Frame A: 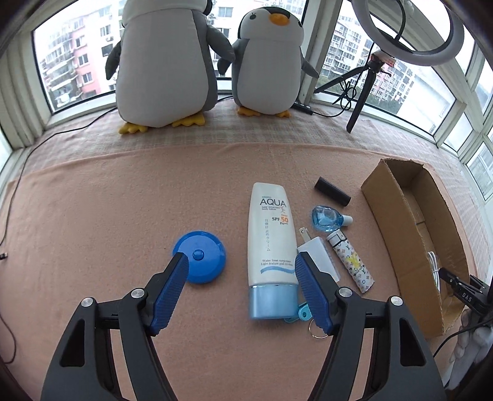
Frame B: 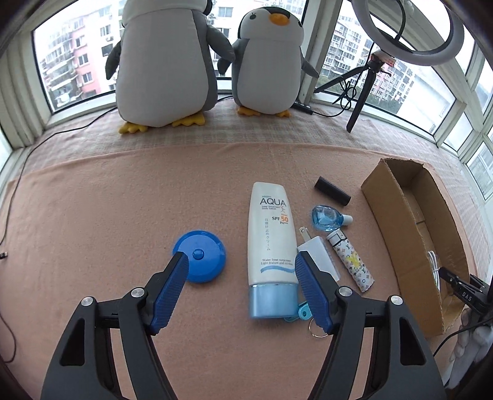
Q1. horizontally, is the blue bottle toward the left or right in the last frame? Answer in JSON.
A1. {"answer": "right"}

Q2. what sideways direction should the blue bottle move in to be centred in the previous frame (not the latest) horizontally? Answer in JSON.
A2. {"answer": "left"}

